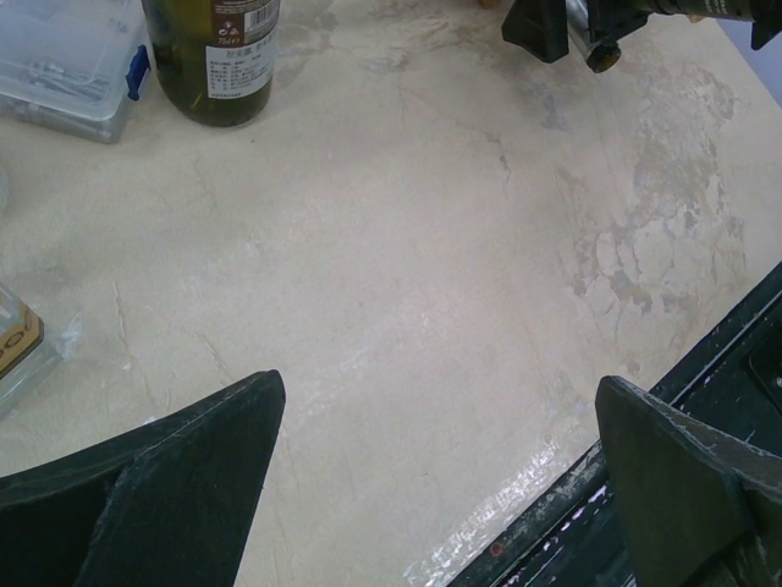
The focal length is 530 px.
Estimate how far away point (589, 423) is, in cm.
41.5
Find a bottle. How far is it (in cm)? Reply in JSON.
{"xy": [215, 48], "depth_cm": 30.1}
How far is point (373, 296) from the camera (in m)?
0.379
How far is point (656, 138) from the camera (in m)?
0.557
